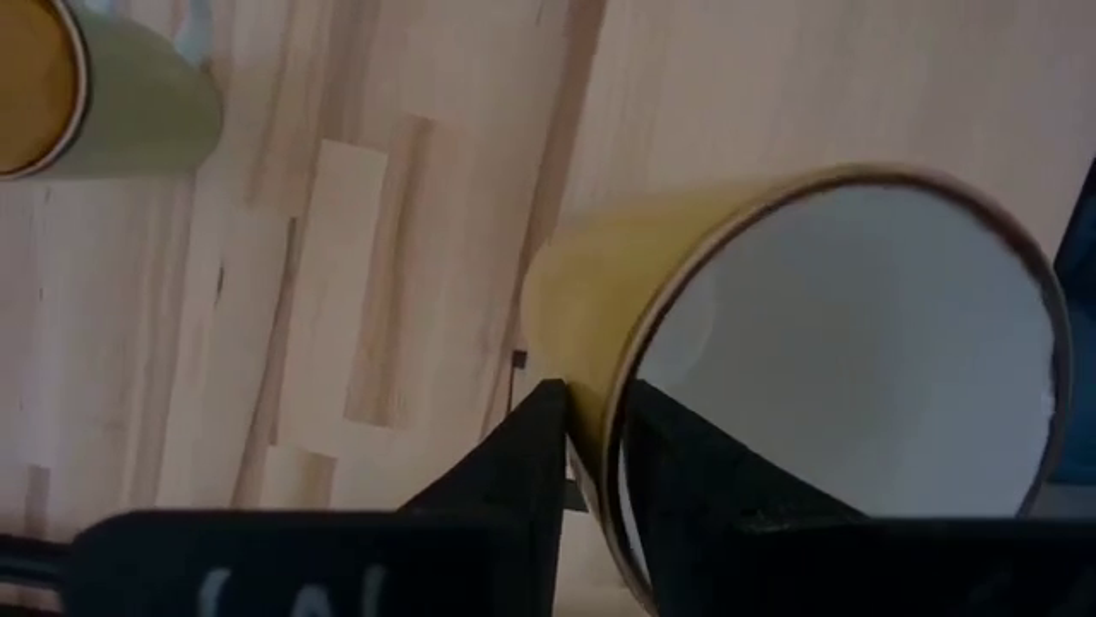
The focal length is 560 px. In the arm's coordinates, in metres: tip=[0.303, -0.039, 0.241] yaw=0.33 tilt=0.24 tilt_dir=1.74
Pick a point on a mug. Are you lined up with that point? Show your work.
Mug: at (112, 113)
Going straight down, the gripper lands at: (603, 410)
Error right in the image ≈ -0.199 m
Error up in the image ≈ 0.092 m
Image right, in the arm's axes = (cos(yaw), sin(yaw)) = (cos(0.33), sin(0.33)) = (0.946, 0.324)
Image up, in the arm's axes = (-sin(yaw), cos(yaw)) = (-0.324, 0.946)
Move = error right * image right + error up * image up = -0.199 * (0.946, 0.324) + 0.092 * (-0.324, 0.946) = (-0.218, 0.023) m
Target = tip + move = (0.303, -0.039) + (-0.218, 0.023) = (0.085, -0.016) m
Length of the move = sqrt((-0.218)^2 + 0.023^2) = 0.219 m
Lined up (within 0.02 m)? 0.219 >= 0.02, so no
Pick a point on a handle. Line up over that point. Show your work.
Handle: at (196, 31)
Going straight down, the gripper lands at: (603, 410)
Error right in the image ≈ -0.211 m
Error up in the image ≈ 0.161 m
Image right, in the arm's axes = (cos(yaw), sin(yaw)) = (cos(0.33), sin(0.33)) = (0.946, 0.324)
Image up, in the arm's axes = (-sin(yaw), cos(yaw)) = (-0.324, 0.946)
Move = error right * image right + error up * image up = -0.211 * (0.946, 0.324) + 0.161 * (-0.324, 0.946) = (-0.252, 0.084) m
Target = tip + move = (0.303, -0.039) + (-0.252, 0.084) = (0.051, 0.045) m
Length of the move = sqrt((-0.252)^2 + 0.084^2) = 0.266 m
Lined up to begin with (within 0.02 m)? 0.266 >= 0.02, so no
